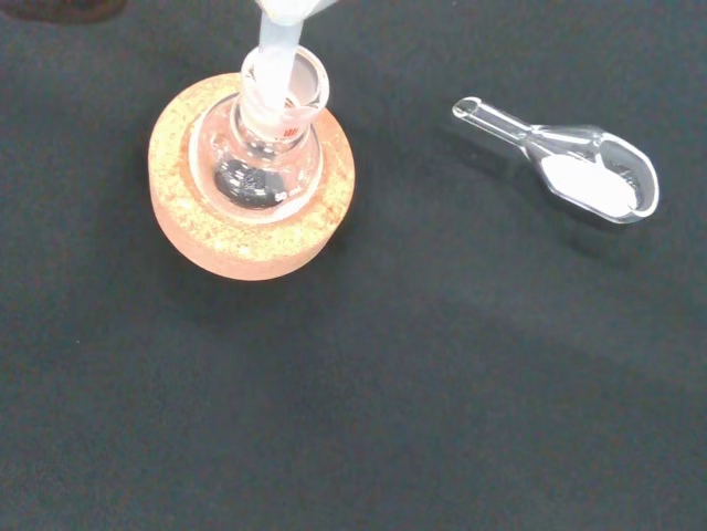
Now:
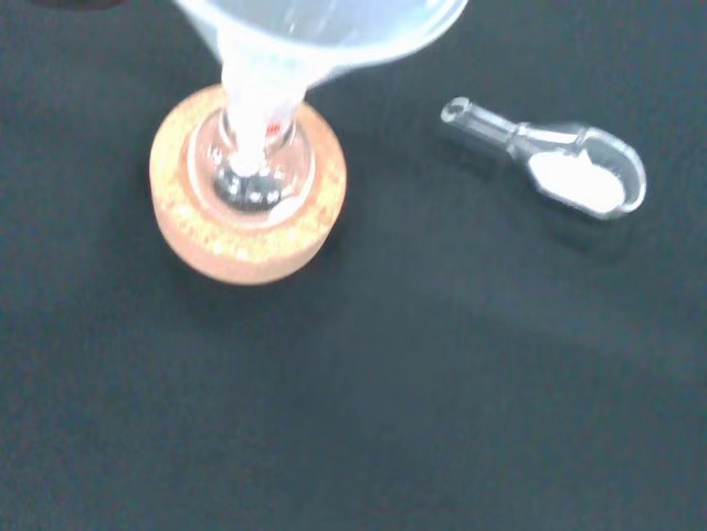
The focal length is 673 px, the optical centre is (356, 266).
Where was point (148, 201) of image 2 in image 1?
[146, 191]
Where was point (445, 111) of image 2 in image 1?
[457, 108]
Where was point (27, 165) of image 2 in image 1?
[19, 148]
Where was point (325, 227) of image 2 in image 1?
[332, 225]
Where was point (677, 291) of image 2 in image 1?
[686, 300]
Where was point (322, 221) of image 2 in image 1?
[328, 219]
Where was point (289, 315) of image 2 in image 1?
[290, 315]
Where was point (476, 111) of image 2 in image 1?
[489, 109]
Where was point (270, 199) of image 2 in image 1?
[276, 196]
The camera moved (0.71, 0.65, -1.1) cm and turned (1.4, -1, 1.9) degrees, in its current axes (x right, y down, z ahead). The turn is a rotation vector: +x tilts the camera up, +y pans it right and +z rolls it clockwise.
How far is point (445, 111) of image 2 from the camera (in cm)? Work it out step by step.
Same point in image 1: (457, 108)
Lens distortion: small
Without the rotation = (457, 108) rotated by (-1.4, 1, -1.9) degrees = (463, 121)
Disparity in x = 463 - 445 = 18 px
Pixels from centre = 463 - 356 = 107 px
Depth = (focal length * move right - pixels from centre * move ahead) / disparity = (673 * 0.71 - 107 * (-1.1)) / 18 = (477.83 - (-117.7)) / 18 = 595.53 / 18 = 33.1 cm
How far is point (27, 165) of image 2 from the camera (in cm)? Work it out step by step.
Same point in image 1: (19, 148)
Lens distortion: small
Without the rotation = (19, 148) rotated by (-1.4, 1, -1.9) degrees = (31, 177)
Disparity in y = 177 - 165 = 12 px
Pixels from centre = 177 - 266 = -89 px
Depth = (focal length * move down - pixels from centre * move ahead) / disparity = (673 * 0.65 - (-89) * (-1.1)) / 12 = (437.45 - 97.9) / 12 = 339.55 / 12 = 28.3 cm
